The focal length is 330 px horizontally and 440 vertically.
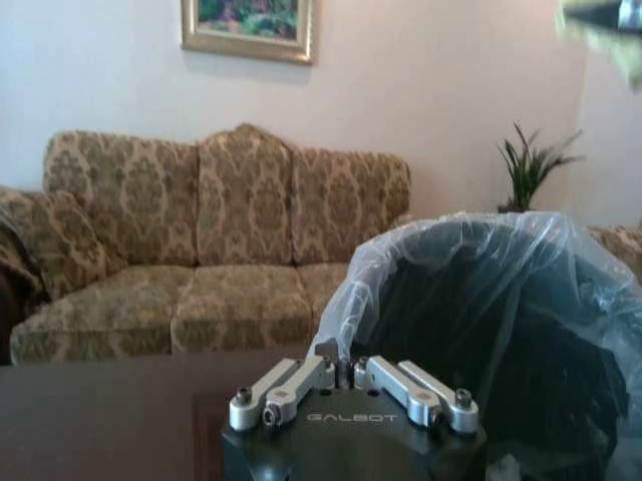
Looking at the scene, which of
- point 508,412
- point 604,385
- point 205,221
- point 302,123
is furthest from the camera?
point 302,123

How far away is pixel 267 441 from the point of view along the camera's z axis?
13.8 centimetres

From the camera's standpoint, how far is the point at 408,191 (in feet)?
6.747

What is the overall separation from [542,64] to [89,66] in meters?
3.095

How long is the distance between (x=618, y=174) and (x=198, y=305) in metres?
2.995

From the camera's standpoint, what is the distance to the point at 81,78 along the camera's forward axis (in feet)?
6.176

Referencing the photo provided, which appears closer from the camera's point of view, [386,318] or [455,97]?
[386,318]

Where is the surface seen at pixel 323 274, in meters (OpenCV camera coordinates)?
(0.000, 0.128, 1.760)

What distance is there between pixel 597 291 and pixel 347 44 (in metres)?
2.196

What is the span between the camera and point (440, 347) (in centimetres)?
25.6

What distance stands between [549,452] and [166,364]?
0.920 meters

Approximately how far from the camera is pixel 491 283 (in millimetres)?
243

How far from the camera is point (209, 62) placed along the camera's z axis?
2011mm

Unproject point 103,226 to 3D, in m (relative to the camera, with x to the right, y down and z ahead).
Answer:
(-1.140, -0.059, 1.687)

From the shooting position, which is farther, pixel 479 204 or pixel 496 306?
pixel 479 204

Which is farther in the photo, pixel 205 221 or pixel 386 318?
pixel 205 221

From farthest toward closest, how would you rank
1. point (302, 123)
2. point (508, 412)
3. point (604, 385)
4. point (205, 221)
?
point (302, 123) > point (205, 221) > point (508, 412) > point (604, 385)

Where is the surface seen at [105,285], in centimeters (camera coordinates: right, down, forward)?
(-95.4, 14.2, 142.4)

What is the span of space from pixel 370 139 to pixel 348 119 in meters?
0.189

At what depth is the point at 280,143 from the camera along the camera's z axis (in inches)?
77.47

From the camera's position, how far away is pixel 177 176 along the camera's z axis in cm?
178.3

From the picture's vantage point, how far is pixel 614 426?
0.688 feet

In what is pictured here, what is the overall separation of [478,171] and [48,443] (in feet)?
8.621
